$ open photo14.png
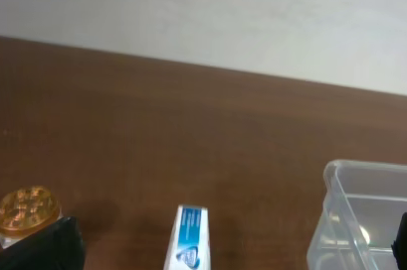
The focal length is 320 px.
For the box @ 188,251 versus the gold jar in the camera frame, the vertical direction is down.
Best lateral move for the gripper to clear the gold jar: right.
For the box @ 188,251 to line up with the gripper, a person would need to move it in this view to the right.
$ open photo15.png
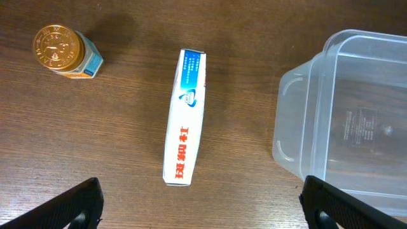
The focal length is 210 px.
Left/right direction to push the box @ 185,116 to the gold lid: left.
